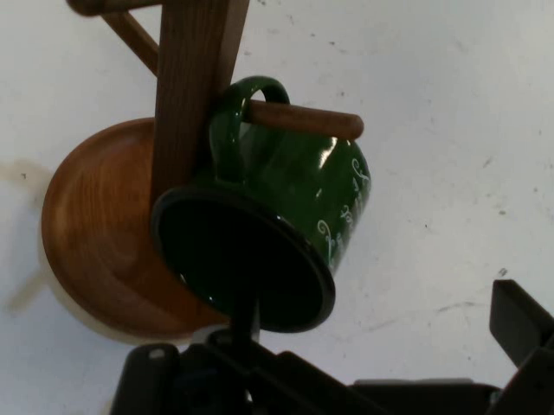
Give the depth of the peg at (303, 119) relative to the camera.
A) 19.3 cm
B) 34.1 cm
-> A
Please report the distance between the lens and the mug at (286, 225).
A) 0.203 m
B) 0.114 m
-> A
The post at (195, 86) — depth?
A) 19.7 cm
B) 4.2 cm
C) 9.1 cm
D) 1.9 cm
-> A
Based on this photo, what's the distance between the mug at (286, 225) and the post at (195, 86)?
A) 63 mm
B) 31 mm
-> A
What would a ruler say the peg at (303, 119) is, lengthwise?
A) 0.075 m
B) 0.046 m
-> B
